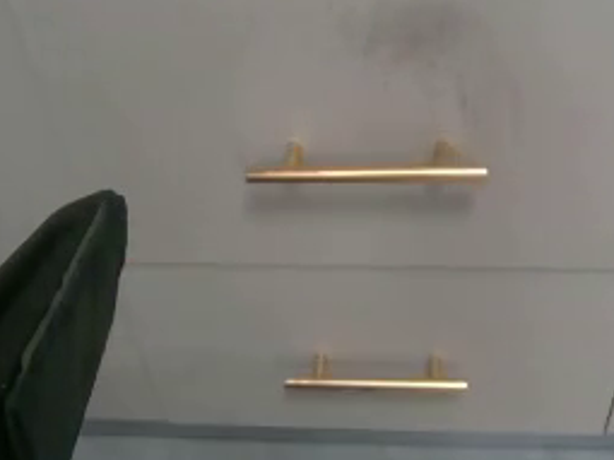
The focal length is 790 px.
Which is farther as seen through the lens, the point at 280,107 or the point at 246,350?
the point at 246,350

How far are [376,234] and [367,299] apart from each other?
0.236 ft

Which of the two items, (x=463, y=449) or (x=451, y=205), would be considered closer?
(x=451, y=205)

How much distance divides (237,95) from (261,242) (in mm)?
129

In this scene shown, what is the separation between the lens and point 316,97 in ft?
1.575

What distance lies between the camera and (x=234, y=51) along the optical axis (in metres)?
0.461

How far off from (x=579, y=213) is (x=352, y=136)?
0.552 feet

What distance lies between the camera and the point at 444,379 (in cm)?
67.1

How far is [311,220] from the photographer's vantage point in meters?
0.554

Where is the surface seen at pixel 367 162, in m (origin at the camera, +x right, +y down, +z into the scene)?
(0.040, -0.044, 0.514)

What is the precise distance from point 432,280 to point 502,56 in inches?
7.86

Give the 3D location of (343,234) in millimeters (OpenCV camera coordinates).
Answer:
(27, 3, 563)

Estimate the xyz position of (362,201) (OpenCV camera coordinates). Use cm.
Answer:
(3.9, -2.0, 53.9)

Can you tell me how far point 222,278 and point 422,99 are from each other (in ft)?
0.729

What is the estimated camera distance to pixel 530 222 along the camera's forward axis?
1.765ft

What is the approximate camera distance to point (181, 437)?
0.897 metres

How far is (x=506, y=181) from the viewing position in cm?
51.5

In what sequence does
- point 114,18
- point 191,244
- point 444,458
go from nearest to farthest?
point 114,18, point 191,244, point 444,458

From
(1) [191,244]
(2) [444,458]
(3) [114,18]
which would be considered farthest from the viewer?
(2) [444,458]

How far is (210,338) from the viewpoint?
666 mm

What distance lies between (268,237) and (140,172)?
101 millimetres

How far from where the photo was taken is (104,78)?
0.485 metres
